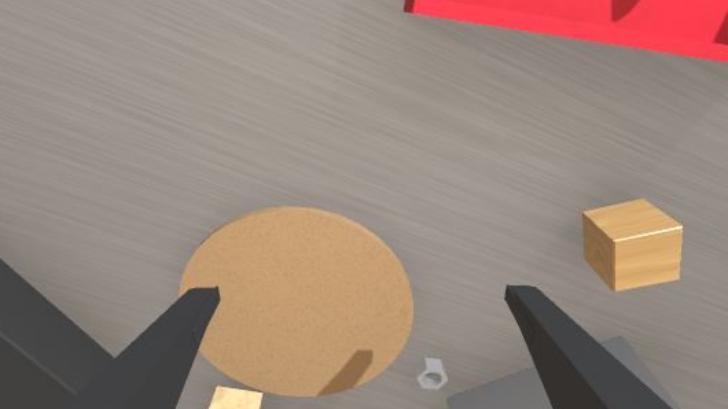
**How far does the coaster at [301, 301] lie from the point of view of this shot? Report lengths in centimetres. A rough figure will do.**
Roughly 18 centimetres.

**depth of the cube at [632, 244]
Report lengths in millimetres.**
Roughly 147 millimetres.

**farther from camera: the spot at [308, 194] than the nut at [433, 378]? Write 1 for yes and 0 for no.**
0

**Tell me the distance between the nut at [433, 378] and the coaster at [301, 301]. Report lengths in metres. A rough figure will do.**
Roughly 0.08 metres.

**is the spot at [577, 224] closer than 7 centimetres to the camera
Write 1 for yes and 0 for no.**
0

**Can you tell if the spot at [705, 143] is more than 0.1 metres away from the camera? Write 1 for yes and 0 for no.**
1

